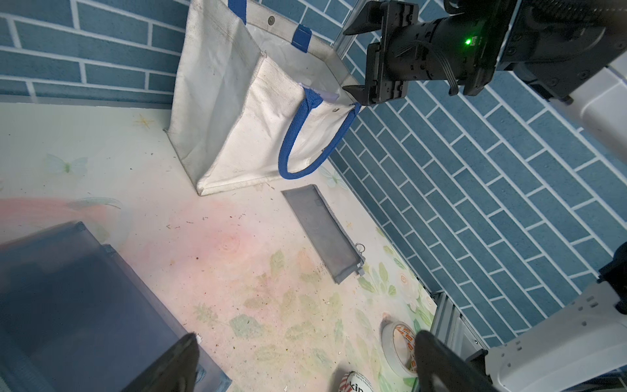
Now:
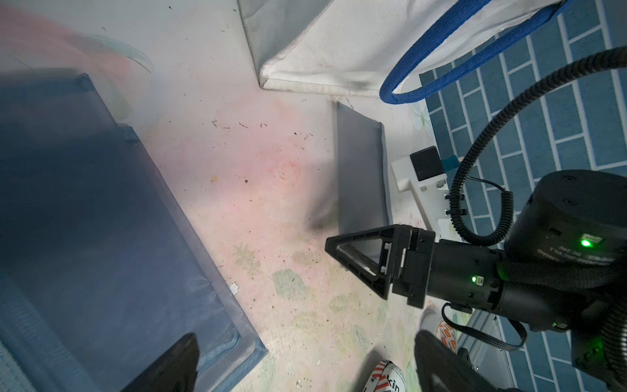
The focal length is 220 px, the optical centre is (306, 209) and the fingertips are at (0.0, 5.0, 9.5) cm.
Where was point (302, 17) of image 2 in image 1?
[214, 150]
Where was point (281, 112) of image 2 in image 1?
[217, 206]
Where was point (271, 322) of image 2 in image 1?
[235, 361]
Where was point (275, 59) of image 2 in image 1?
[204, 177]
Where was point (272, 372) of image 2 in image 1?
out of view
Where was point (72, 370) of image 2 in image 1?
out of view
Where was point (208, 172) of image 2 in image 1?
[167, 259]
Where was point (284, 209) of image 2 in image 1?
[231, 270]
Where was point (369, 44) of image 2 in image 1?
[260, 153]
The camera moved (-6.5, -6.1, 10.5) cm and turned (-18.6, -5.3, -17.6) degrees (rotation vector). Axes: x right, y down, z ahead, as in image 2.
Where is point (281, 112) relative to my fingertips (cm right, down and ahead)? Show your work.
Match in image 1: (217, 206)
Lens distortion: small
With the camera's turn undone = (217, 206) rotated by (18.6, 5.3, 17.6) degrees = (250, 108)
Disparity in x = 250 - 281 = -31 px
Pixels from centre = 250 - 306 = -56 px
Depth = (focal length · move right - pixels from centre · move ahead) / disparity = (220 · (-6.5) - (-56) · 10.5) / (-31) = (-1430 - (-588)) / (-31) = -842 / (-31) = 27.2 cm
Right of the camera ≈ -3.1 cm
Down from the camera ≈ -11.3 cm
From the fingertips = (right, down, depth) - fingertips = (-3.1, -11.3, 27.2) - (0.0, 5.0, 9.5) = (-3.1, -16.3, 17.7) cm
Is that point where the fingertips would close? no
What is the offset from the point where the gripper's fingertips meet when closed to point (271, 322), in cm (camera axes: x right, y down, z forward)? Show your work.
Match in image 1: (235, 361)
Lens distortion: small
With the camera's turn undone = (235, 361) rotated by (18.6, 5.3, 17.6) degrees = (239, 250)
Disparity in y = 250 - 322 = -72 px
Pixels from centre = 250 - 209 = 41 px
Depth = (focal length · move down - pixels from centre · move ahead) / disparity = (220 · (-6.1) - 41 · 10.5) / (-72) = (-1342 - 430.5) / (-72) = -1772.5 / (-72) = 24.6 cm
Right of the camera ≈ -3.9 cm
Down from the camera ≈ 11.8 cm
From the fingertips = (right, down, depth) - fingertips = (-3.9, 11.8, 24.6) - (0.0, 5.0, 9.5) = (-3.9, 6.8, 15.1) cm
Is that point where the fingertips would close? no
